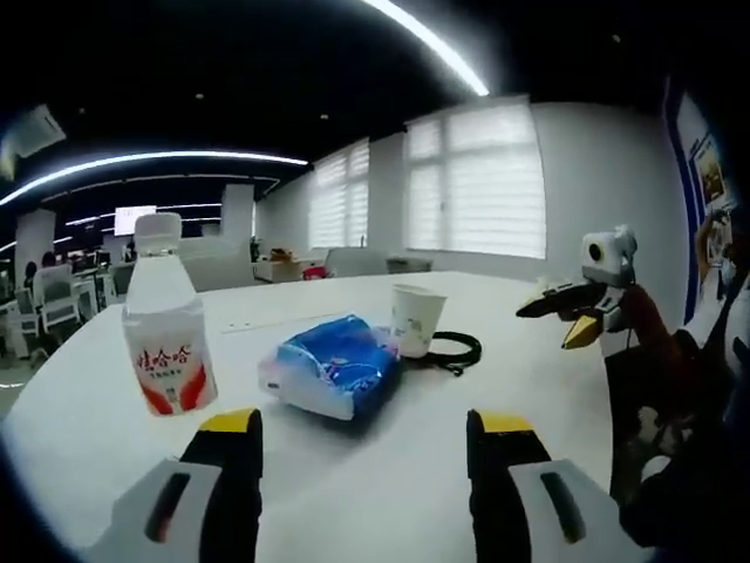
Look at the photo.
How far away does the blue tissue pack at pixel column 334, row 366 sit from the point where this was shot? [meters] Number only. 0.213
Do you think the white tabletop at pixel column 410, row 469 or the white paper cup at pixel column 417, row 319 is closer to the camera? white tabletop
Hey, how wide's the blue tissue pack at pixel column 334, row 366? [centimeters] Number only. 8.8
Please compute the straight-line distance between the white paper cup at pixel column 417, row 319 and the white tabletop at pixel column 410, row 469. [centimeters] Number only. 17.7
